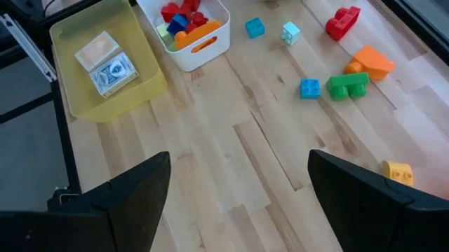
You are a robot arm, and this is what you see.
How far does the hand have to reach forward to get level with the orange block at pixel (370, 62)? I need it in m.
0.324 m

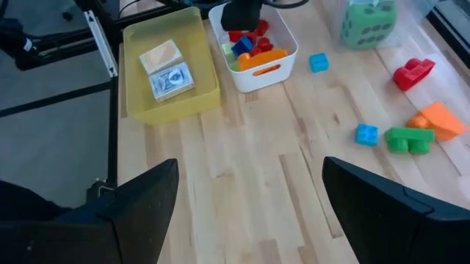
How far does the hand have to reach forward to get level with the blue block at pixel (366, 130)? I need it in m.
0.297 m

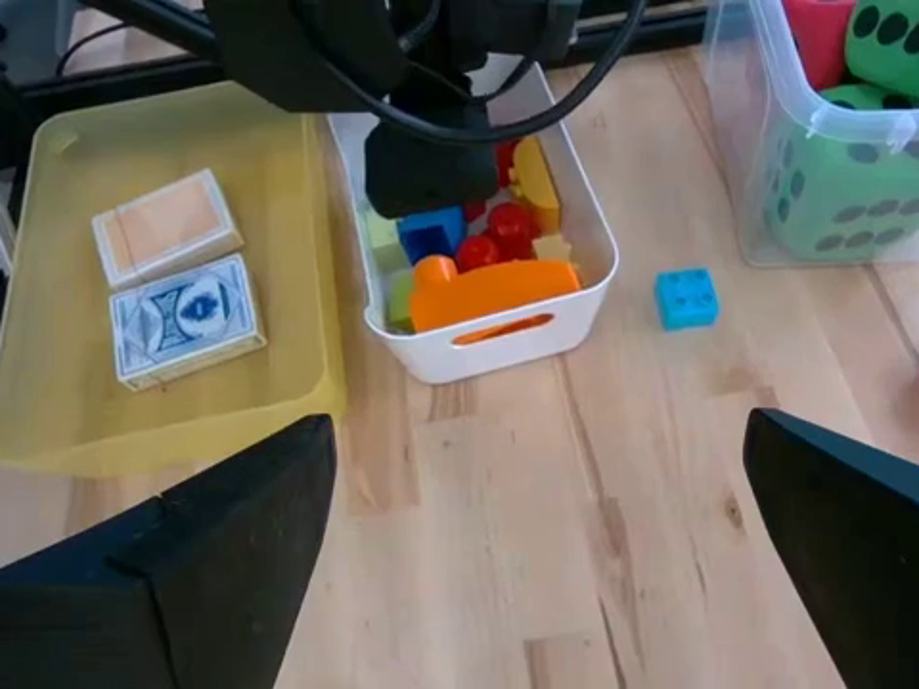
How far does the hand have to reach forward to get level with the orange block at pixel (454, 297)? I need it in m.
0.237 m

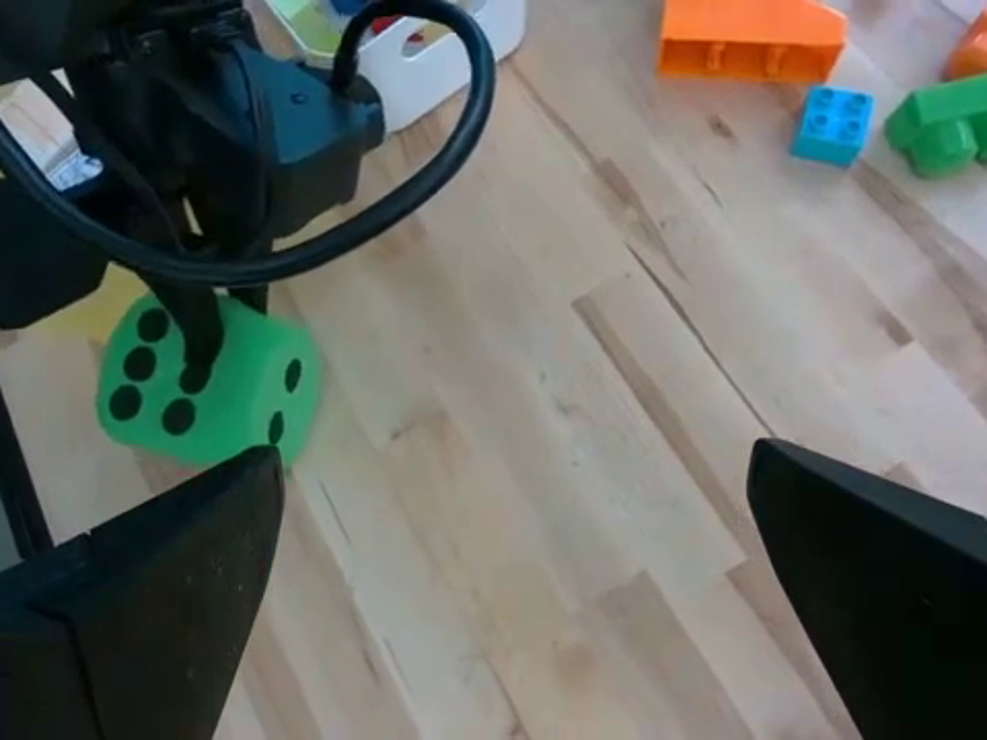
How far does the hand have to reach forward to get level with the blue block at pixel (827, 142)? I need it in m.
0.270 m

